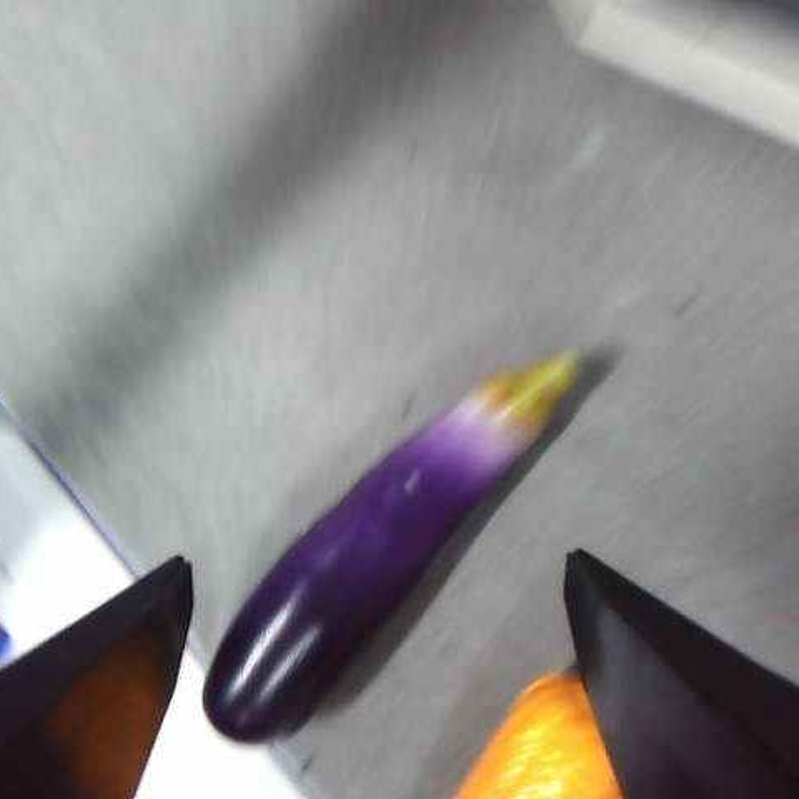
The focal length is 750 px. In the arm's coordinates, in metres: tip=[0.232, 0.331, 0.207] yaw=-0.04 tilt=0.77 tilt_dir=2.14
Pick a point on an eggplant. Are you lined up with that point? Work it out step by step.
Eggplant: pixel (365, 540)
Going straight down, the gripper lands at: (611, 583)
Offset right in the image ≈ -0.087 m
Offset up in the image ≈ 0.015 m
Image right, in the arm's axes = (cos(yaw), sin(yaw)) = (cos(-0.04), sin(-0.04)) = (0.999, -0.040)
Image up, in the arm's axes = (-sin(yaw), cos(yaw)) = (0.040, 0.999)
Move = offset right × image right + offset up × image up = -0.087 × (0.999, -0.040) + 0.015 × (0.040, 0.999) = (-0.086, 0.018) m
Target = tip + move = (0.232, 0.331) + (-0.086, 0.018) = (0.146, 0.349) m
Distance to move = √((-0.086)² + 0.018²) = 0.088 m
Lined up (within 0.02 m)? 0.088 ≥ 0.02, so no
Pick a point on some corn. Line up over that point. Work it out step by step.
Corn: pixel (540, 751)
Going straight down, the gripper lands at: (611, 583)
Offset right in the image ≈ -0.017 m
Offset up in the image ≈ -0.051 m
Image right, in the arm's axes = (cos(yaw), sin(yaw)) = (cos(-0.04), sin(-0.04)) = (0.999, -0.040)
Image up, in the arm's axes = (-sin(yaw), cos(yaw)) = (0.040, 0.999)
Move = offset right × image right + offset up × image up = -0.017 × (0.999, -0.040) + (-0.051) × (0.040, 0.999) = (-0.019, -0.050) m
Target = tip + move = (0.232, 0.331) + (-0.019, -0.050) = (0.213, 0.281) m
Distance to move = √((-0.019)² + (-0.050)²) = 0.053 m
Lined up before the move (within 0.02 m)? 0.053 ≥ 0.02, so no
